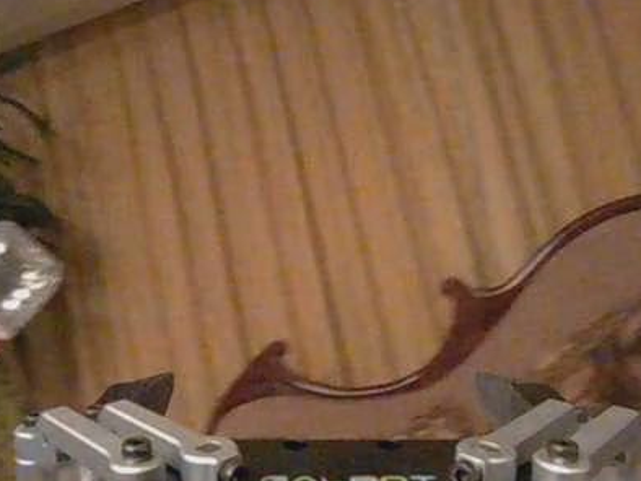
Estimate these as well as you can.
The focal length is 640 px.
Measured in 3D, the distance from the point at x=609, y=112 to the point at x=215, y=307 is 1.62 m.
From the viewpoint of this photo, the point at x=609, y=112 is 2.21 m away.
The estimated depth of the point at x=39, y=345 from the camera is 2.73 m.
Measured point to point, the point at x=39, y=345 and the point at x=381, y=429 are 1.73 m apart.
